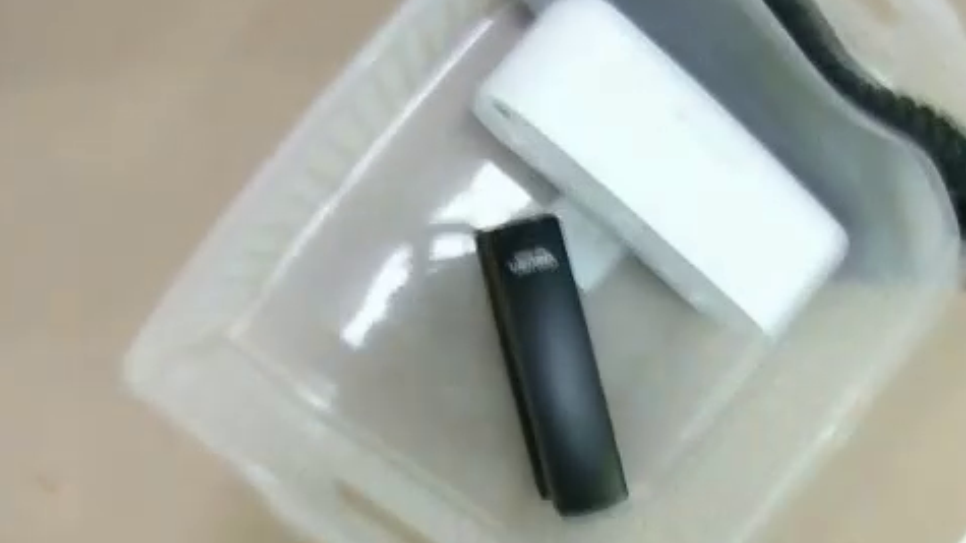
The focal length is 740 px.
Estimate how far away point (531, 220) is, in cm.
26.0
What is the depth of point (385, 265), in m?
0.289
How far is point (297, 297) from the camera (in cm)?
28.5
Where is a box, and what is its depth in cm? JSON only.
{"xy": [659, 194], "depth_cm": 23.1}
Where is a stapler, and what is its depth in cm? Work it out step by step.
Location: (552, 365)
Edges: (514, 223), (589, 512)
Apparent span = √((589 - 514)² + (512 - 223)²) = 299 px
Real span ≈ 10.8 cm
Distance = focal length · real span / apparent span = 740 · 10.8 / 299 = 26.7 cm
